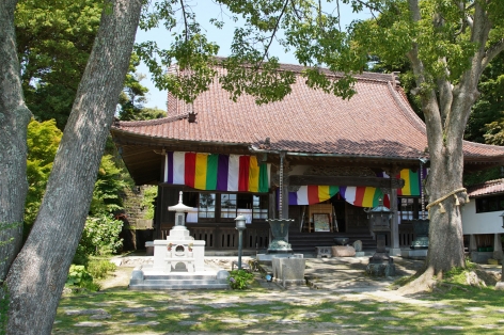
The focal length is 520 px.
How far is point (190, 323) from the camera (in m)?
6.488
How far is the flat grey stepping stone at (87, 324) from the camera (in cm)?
621.3
